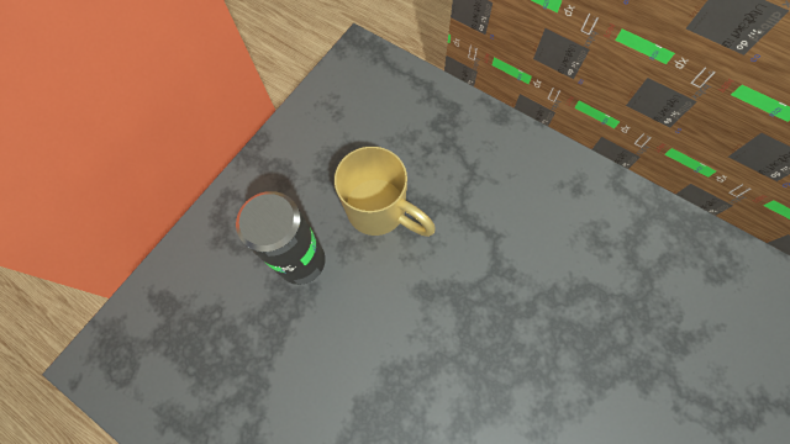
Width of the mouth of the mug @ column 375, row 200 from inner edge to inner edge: 68 millimeters
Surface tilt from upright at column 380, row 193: 90 deg
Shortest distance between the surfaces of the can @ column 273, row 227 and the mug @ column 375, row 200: 40 millimeters
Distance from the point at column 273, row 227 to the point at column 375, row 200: 166 millimeters
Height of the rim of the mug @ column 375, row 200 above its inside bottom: 70 millimeters
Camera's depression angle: 70 deg
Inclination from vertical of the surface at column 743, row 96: 0 deg
